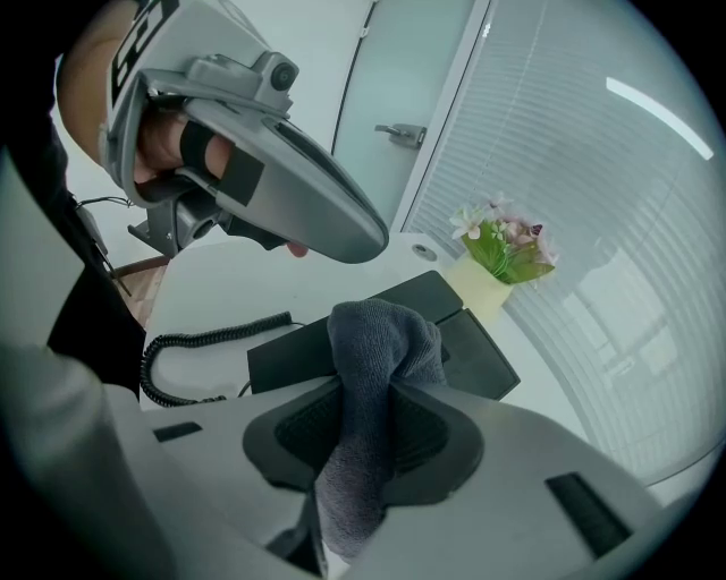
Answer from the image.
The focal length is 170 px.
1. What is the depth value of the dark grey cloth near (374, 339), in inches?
The depth is 3.9 in.
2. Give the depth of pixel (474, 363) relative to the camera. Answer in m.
It's 0.105 m away.
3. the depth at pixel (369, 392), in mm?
About 87 mm.
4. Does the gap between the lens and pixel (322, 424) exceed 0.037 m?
Yes
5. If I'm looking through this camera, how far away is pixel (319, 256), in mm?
It's 294 mm away.
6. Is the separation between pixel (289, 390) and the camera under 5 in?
Yes
